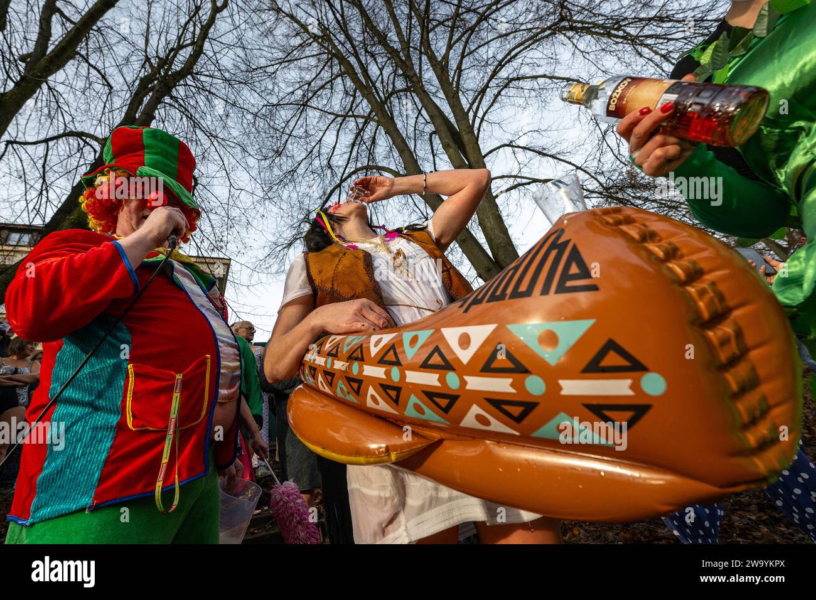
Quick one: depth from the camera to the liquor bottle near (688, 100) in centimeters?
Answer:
67.1
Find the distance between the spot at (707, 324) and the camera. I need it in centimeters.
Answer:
47.6
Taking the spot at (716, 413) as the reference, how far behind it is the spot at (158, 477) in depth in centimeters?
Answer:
39.2
